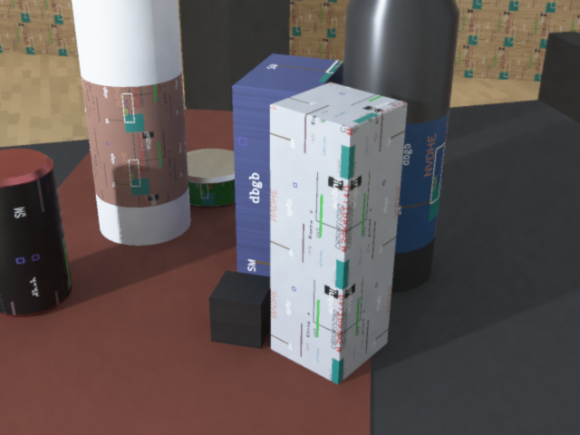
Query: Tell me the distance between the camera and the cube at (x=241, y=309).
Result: 56.8cm.
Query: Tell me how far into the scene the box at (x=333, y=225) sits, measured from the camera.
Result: 49.0cm.
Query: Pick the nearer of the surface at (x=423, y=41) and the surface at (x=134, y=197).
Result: The surface at (x=423, y=41).
